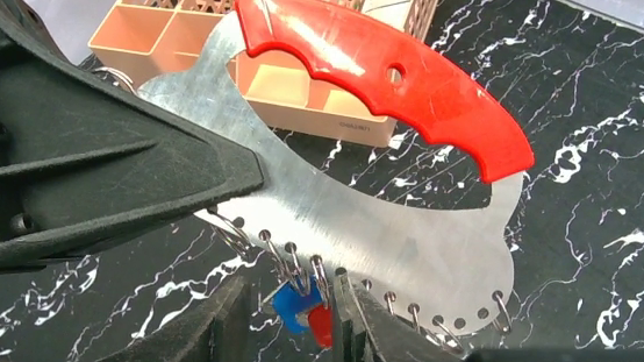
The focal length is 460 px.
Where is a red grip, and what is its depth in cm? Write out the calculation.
Pixel: (383, 72)
Opposite edges: (369, 109), (409, 35)
Size in the image = √((409 - 369)² + (109 - 35)²) = 84 px
True size ≈ 2.9 cm
Depth = focal length · true size / size in the image = 460 · 2.9 / 84 = 15.9 cm
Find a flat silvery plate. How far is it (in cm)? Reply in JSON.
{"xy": [408, 228], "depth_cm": 15.9}
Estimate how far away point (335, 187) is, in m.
0.156
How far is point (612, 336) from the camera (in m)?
0.351
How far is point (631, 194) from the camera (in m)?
0.396
